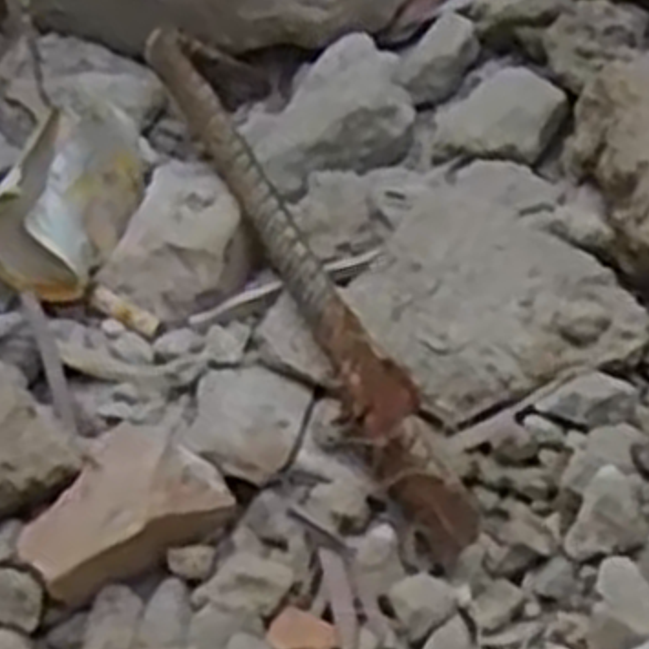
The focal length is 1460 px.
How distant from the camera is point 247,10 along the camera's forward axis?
2.381 ft

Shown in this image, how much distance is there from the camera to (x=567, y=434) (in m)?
0.59

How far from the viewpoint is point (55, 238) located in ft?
2.10

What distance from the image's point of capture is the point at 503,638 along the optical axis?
54.6 centimetres

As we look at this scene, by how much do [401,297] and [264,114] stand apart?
15.5 centimetres

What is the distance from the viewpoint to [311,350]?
0.62 meters

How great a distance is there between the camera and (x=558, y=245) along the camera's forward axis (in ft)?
2.05

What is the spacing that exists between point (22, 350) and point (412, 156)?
21.9cm

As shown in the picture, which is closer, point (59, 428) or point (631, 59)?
point (59, 428)

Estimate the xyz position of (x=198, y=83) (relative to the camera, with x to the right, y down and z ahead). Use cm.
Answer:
(-6.0, -11.6, 69.5)

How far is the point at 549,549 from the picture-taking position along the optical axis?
563 millimetres

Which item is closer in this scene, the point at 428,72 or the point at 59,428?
the point at 59,428

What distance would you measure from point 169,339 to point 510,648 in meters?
0.21

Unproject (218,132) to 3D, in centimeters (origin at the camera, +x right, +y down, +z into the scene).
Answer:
(-5.0, -9.0, 68.3)

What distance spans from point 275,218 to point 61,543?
0.571 feet

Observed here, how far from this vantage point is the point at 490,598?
0.55 meters

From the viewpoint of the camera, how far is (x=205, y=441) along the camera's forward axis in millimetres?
590

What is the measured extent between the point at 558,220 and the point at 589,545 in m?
0.15

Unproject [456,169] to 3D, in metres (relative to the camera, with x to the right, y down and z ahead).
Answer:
(0.062, -0.073, 0.683)

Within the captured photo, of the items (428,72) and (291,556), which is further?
(428,72)

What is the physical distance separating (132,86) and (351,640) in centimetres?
32.9
